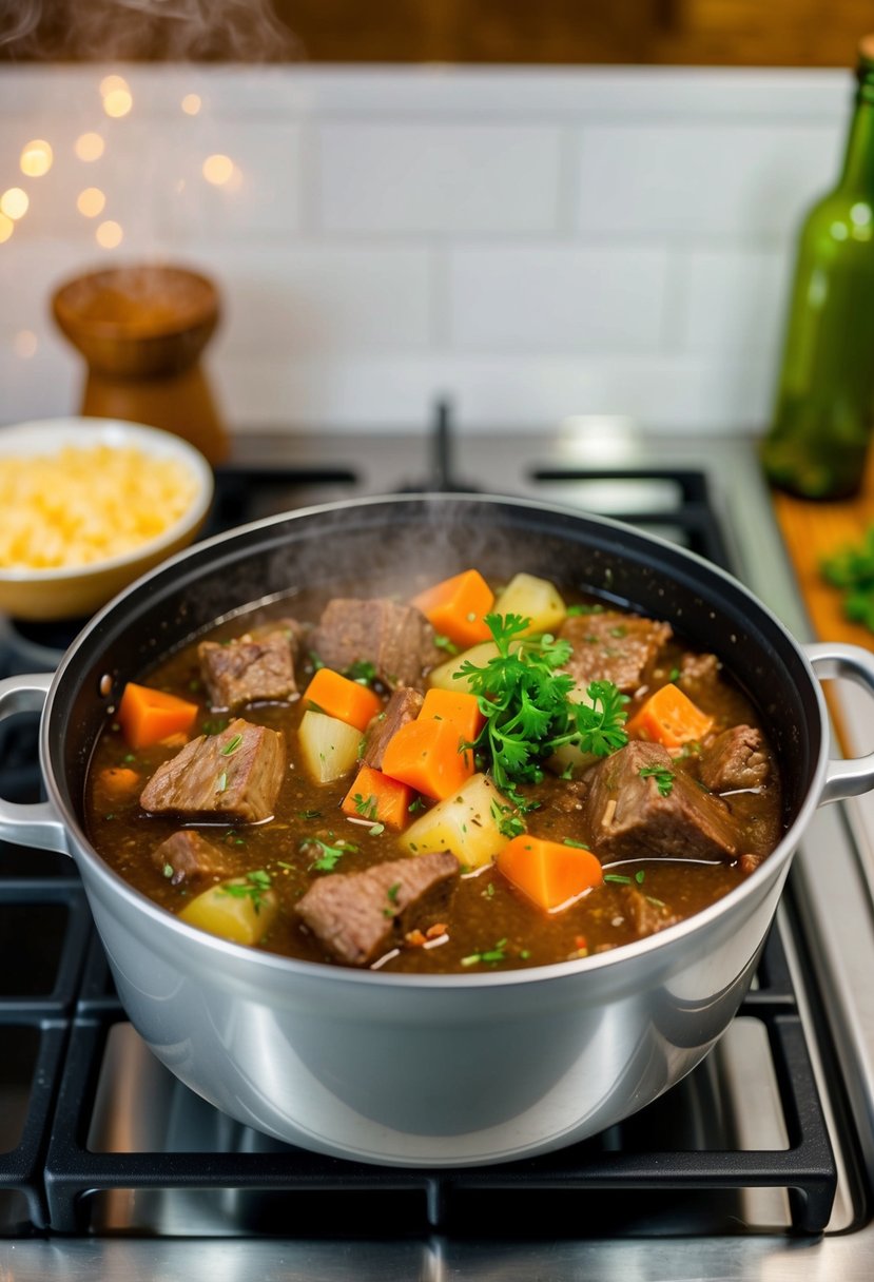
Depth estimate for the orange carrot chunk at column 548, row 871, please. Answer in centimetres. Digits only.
62.6

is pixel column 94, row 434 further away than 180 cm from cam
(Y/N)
N

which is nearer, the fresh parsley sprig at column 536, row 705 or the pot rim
pot rim

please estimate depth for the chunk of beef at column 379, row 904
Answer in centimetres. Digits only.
59.9

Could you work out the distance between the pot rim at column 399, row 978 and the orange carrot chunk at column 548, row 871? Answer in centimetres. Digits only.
11.0

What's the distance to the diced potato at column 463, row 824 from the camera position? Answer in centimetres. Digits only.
64.5

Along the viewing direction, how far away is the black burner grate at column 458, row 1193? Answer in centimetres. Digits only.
62.6

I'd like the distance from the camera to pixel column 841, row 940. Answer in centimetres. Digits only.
69.3

